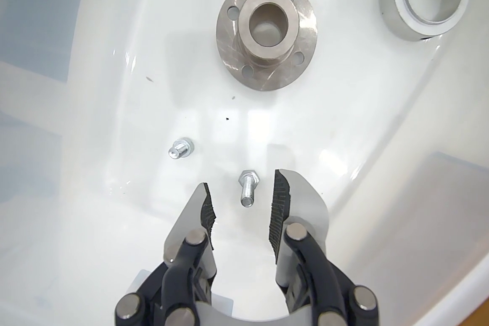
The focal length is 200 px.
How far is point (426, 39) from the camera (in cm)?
11.4
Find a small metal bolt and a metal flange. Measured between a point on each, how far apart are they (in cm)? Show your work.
Small metal bolt: pixel (182, 148), depth ≈ 13.2 cm
Metal flange: pixel (266, 21), depth ≈ 10.7 cm
Gap across the image ≈ 8.5 cm
Depth gap = 13.2 - 10.7 = 2.5 cm
Straight-line distance = sqrt(gap across the image^2 + depth gap^2) = sqrt(8.5^2 + 2.5^2) = 8.9 cm
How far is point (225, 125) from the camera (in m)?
0.14
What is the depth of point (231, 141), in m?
0.14
